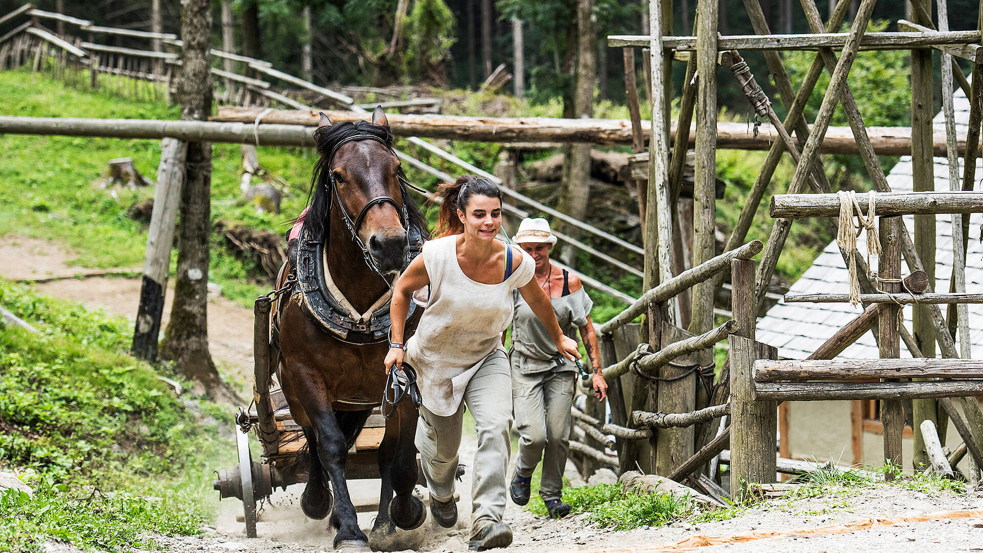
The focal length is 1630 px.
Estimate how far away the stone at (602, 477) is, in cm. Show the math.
Edge pixels: (587, 481), (617, 477)
Actual size ≈ 28.0 cm
Apparent size = √((617 − 587)² + (481 − 477)²) = 30 px
Distance from the camera = focal length × actual size / apparent size = 1630 × 28.0 / 30 = 1521.3 cm
